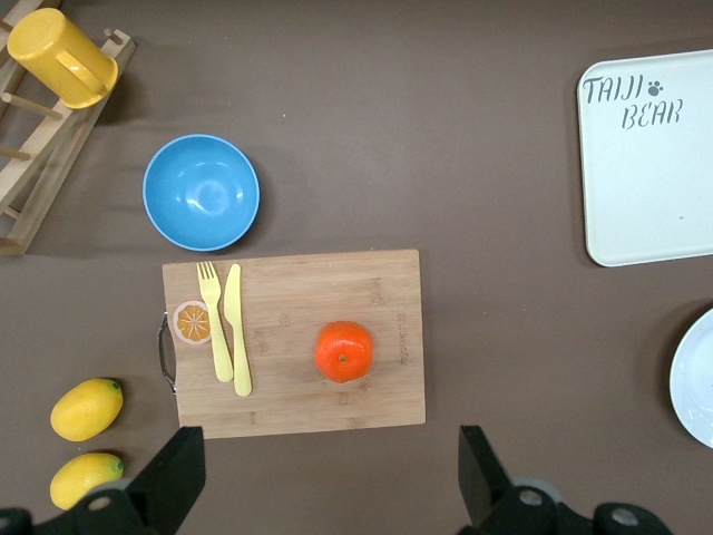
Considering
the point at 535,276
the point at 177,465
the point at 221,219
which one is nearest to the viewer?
the point at 177,465

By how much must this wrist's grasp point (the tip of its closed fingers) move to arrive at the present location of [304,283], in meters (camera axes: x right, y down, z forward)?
(-0.061, -0.048, 0.392)

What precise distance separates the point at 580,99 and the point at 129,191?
596 millimetres

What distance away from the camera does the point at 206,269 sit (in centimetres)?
54.7

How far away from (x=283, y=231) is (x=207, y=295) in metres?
0.127

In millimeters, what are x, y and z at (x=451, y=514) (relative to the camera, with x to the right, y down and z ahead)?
(131, 345, 611)

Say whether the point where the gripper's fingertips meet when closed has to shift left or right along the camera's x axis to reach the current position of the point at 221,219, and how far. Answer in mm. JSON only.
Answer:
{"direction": "left", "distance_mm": 166}

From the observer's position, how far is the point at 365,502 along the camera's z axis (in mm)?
604

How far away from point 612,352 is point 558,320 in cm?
9.2

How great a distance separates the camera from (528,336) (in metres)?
0.590

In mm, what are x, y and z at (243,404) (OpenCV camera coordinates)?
(-154, 174, 569)

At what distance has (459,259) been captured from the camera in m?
0.576

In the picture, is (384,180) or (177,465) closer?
(177,465)

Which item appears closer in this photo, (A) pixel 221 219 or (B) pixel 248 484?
(A) pixel 221 219

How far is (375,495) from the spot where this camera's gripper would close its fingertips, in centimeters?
50.8

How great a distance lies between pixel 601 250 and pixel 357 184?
340 millimetres

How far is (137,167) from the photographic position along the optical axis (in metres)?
0.547

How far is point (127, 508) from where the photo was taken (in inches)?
4.02

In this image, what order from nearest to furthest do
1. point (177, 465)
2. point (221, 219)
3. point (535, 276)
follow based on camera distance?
point (177, 465)
point (221, 219)
point (535, 276)

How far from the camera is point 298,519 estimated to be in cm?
60.3

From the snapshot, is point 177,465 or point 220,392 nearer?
point 177,465

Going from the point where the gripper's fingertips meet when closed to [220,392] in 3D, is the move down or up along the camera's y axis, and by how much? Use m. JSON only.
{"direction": "down", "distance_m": 0.096}

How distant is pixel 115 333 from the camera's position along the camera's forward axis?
0.567 m

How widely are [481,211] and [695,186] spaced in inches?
11.55

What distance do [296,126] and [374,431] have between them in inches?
16.57

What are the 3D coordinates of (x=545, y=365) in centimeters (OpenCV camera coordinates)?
(25.6, 12.8, 59.5)

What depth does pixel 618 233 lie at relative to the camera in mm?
578
